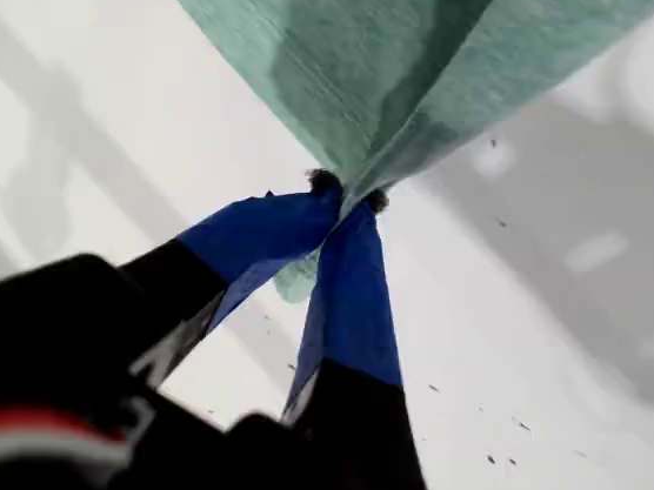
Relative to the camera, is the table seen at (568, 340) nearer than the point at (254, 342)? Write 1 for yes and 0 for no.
1
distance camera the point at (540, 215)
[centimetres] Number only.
17.4
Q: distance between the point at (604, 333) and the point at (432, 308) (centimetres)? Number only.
5.7
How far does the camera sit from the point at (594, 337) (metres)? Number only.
0.188
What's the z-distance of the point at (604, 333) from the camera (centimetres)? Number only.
18.5
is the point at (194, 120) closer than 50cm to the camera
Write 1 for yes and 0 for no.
1
